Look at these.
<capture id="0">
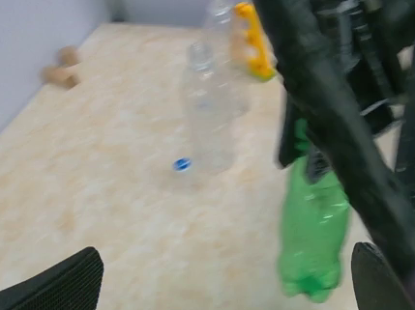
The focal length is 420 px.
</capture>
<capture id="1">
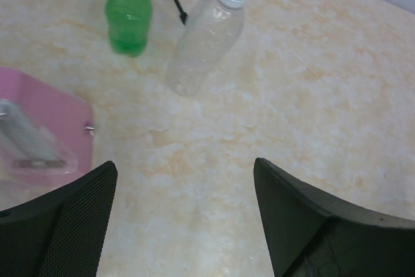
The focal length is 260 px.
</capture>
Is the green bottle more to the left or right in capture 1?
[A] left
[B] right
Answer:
[A] left
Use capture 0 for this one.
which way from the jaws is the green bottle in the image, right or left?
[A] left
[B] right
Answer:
[B] right
